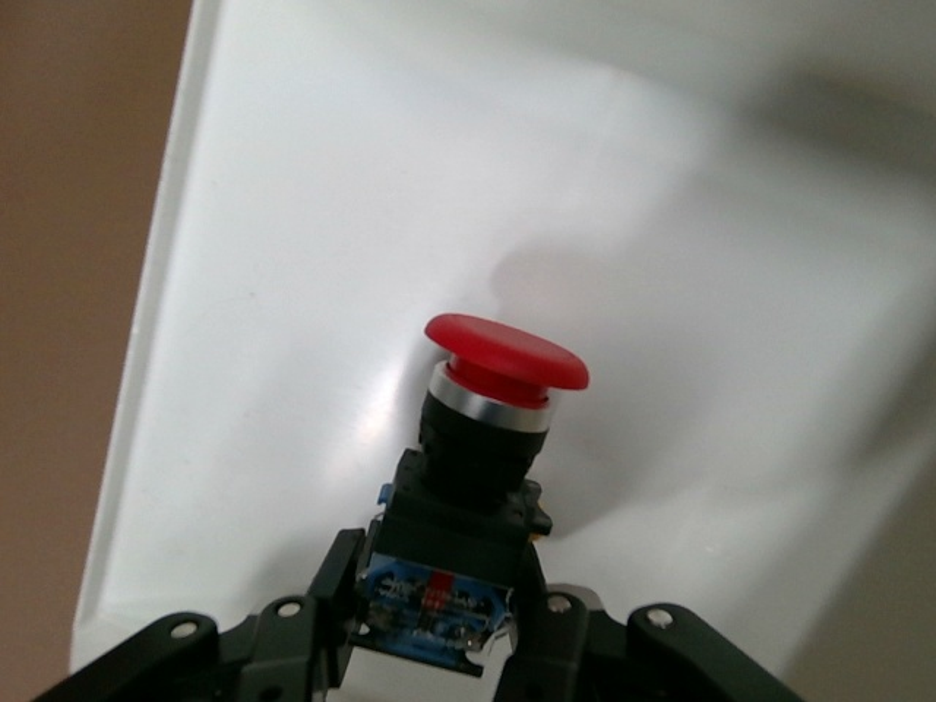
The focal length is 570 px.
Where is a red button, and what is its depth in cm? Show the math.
Location: (506, 356)
Edge pixels: (431, 339), (581, 389)
Size in the image = √((581 - 431)² + (389 - 339)²) = 158 px
Actual size ≈ 3.5 cm
Depth = focal length · actual size / size in the image = 570 · 3.5 / 158 = 12.6 cm
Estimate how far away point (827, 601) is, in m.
0.167
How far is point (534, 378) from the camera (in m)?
0.120
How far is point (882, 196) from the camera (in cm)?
14.1
